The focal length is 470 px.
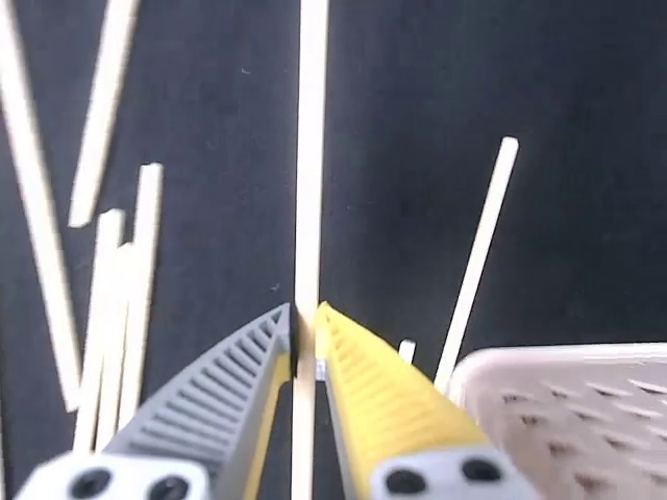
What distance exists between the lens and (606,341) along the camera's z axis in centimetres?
19.0

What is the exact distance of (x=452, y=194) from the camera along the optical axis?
0.591ft

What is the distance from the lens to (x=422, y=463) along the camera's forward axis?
0.08 metres

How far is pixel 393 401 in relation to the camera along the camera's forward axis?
0.10 meters

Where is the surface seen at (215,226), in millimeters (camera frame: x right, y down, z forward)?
(-41, -7, 181)

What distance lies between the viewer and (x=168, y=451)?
0.08m

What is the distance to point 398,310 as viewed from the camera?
0.612 ft

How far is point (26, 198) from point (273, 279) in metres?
0.10

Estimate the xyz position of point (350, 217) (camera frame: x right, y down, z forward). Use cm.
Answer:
(1.1, -1.0, 18.1)

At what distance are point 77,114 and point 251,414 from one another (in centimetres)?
13.6

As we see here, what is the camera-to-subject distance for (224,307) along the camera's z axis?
18.5 cm

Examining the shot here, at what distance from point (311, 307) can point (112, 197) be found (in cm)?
9.6

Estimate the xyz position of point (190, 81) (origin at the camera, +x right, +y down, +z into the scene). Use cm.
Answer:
(-4.8, -5.9, 17.2)

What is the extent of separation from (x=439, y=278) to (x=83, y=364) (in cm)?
14.4

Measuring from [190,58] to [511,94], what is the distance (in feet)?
0.39

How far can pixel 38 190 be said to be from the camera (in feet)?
0.58

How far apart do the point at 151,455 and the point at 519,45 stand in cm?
17.3

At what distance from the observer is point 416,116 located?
17.5cm
